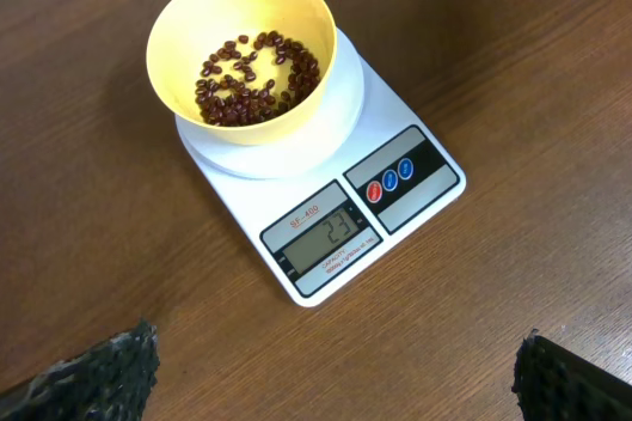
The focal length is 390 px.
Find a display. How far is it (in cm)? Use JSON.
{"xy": [335, 229], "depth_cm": 27.2}
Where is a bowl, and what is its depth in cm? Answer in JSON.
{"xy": [196, 23], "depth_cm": 26.6}
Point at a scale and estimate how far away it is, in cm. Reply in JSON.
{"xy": [330, 191], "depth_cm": 27.7}
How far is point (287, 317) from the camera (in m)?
0.274
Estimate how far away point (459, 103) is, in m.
0.320
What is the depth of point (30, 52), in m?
0.351
